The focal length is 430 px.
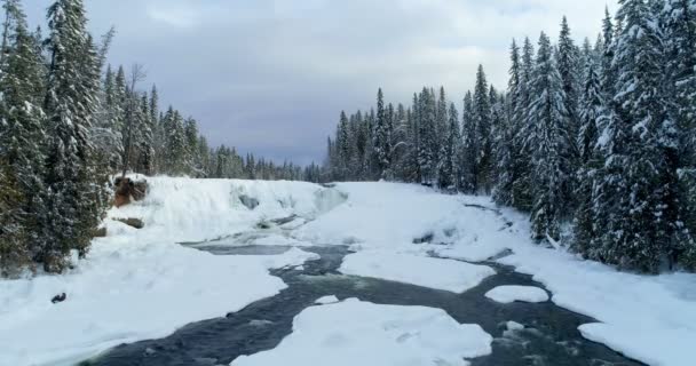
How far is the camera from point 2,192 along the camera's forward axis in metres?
14.5

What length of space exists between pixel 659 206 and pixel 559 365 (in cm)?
1142

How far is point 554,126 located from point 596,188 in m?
7.15

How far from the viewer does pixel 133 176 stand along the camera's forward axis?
35.1m

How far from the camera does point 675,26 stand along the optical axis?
58.4 ft

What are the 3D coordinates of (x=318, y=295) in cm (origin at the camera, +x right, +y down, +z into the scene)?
(-111, 430, 1628)

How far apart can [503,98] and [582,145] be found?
42.8m

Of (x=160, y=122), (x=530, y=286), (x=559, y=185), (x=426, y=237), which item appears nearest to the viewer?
(x=530, y=286)

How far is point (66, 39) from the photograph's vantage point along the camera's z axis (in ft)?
59.0

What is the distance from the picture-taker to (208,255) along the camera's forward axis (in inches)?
882

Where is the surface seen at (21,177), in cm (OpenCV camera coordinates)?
(-1195, -19, 1561)

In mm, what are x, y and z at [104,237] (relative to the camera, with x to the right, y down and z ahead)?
(-15028, 3359, 26375)

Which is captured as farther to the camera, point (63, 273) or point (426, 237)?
point (426, 237)

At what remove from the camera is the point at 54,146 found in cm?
1681

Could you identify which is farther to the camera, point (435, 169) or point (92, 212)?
point (435, 169)

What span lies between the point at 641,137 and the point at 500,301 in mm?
9360

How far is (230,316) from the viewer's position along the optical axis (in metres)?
13.5

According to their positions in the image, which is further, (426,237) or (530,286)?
(426,237)

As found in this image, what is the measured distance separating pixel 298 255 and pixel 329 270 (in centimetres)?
395

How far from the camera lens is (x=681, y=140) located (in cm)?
1784

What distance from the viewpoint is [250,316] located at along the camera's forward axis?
13.6 meters

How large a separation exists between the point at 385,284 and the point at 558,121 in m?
16.6

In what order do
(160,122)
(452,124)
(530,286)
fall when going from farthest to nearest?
(160,122)
(452,124)
(530,286)
